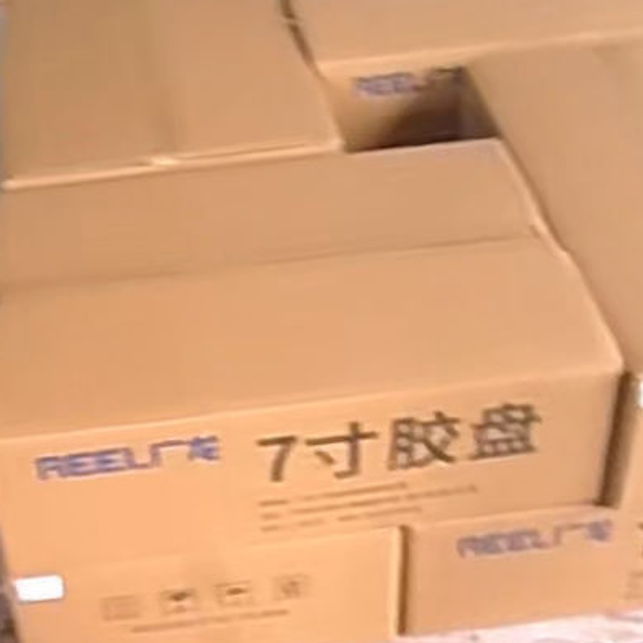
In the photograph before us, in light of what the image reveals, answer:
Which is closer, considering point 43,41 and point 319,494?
point 319,494

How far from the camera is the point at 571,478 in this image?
126.2 cm

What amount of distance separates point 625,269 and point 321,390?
443 millimetres

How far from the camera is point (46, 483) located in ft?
3.733

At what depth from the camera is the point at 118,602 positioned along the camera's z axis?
1264mm

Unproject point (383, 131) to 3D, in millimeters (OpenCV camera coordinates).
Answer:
(82, -251, 1592)

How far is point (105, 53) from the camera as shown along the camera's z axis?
1553 millimetres

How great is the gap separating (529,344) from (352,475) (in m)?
0.217

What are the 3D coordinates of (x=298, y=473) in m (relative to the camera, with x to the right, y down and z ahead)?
(-0.022, 0.147, 1.193)

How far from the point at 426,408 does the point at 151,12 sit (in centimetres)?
77.8

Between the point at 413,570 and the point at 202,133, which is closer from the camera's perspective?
the point at 413,570

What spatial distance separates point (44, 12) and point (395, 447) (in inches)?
31.84

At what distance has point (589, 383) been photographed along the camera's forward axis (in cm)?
117.1

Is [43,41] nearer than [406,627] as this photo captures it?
No

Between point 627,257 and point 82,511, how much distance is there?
672 mm

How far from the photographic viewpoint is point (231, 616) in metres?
1.311

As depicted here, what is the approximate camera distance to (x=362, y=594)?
133.2 centimetres

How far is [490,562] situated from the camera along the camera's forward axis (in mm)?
1343

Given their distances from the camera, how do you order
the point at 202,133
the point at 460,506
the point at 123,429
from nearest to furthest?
the point at 123,429 → the point at 460,506 → the point at 202,133

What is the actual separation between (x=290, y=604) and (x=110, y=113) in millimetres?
617

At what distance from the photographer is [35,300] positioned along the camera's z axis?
119.9 cm

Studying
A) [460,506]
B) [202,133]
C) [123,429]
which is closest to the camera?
[123,429]

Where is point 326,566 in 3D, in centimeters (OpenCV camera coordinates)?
(0.5, 25.5, 129.2)
